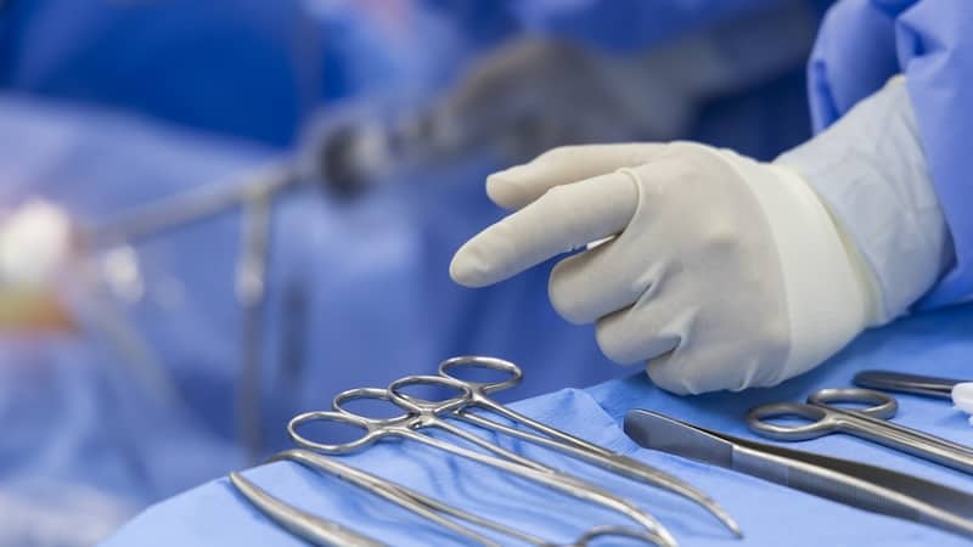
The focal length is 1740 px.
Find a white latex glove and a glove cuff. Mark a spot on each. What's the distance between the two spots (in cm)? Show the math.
White latex glove: at (680, 259), depth ~ 74.6 cm
Glove cuff: at (809, 265), depth ~ 78.1 cm
Difference in the image plane ~ 6.2 cm
Depth difference = 78.1 - 74.6 = 3.5 cm
Total distance = sqrt(difference in the image plane**2 + depth difference**2) = sqrt(6.2**2 + 3.5**2) = 7.1 cm
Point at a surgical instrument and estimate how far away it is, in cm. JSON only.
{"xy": [551, 435], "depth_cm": 71.6}
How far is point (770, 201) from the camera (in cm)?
78.4
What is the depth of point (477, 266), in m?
0.721
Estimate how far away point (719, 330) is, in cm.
75.1
